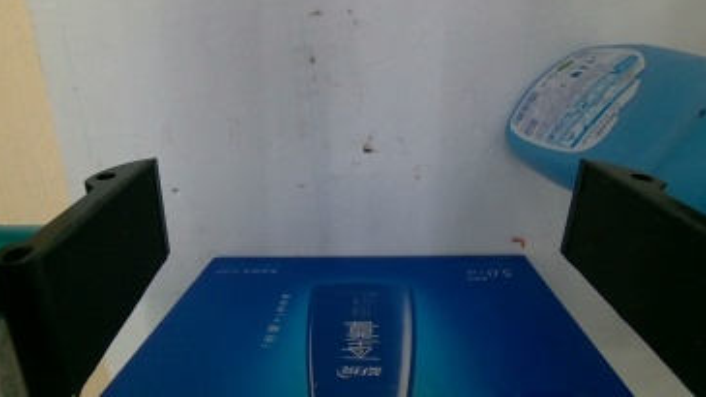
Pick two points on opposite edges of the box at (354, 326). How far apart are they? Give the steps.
Physical size ≈ 24.5 cm
Edge pixels: (159, 326), (577, 326)
Size in pixels = 577 − 159 = 418 px
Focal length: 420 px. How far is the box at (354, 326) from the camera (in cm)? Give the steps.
Distance = focal length × physical size / size in pixels = 420 × 24.5 / 418 = 24.6 cm
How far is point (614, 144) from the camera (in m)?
0.179
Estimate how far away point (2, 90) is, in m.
0.345
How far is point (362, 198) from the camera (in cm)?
32.6
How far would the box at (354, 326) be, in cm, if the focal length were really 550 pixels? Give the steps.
Distance = focal length × physical size / size in pixels = 550 × 24.5 / 418 = 32.2 cm
